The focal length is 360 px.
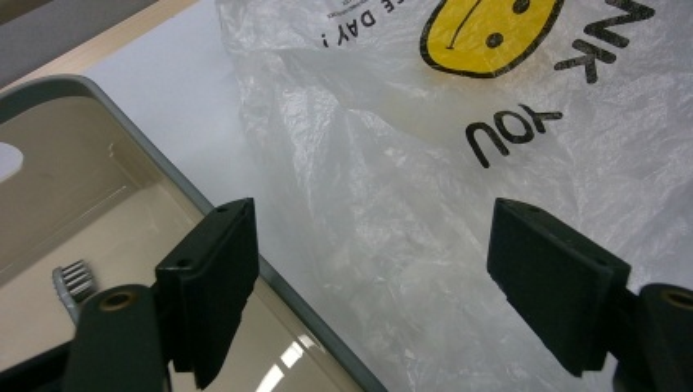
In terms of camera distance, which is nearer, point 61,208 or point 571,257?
point 571,257

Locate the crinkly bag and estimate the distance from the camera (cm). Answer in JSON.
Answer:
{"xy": [425, 188], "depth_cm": 22.6}

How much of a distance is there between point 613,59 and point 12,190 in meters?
0.419

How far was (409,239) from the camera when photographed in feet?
0.687

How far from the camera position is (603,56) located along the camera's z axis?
10.72 inches

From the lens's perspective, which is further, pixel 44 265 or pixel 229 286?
pixel 44 265

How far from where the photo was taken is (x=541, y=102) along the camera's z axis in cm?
25.6

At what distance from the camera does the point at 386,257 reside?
206 millimetres

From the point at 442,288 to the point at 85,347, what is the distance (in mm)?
170

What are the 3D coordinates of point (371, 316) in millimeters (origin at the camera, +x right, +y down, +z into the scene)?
(14, 64, 189)

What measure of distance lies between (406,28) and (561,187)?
0.193 meters

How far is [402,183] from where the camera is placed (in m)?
0.230

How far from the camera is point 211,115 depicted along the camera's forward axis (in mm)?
291

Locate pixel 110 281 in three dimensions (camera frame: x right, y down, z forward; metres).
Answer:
(-0.143, 0.052, 0.214)

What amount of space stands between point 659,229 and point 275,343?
22.1 cm

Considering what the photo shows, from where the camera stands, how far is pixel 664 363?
2.05 inches

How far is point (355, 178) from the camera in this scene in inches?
9.29
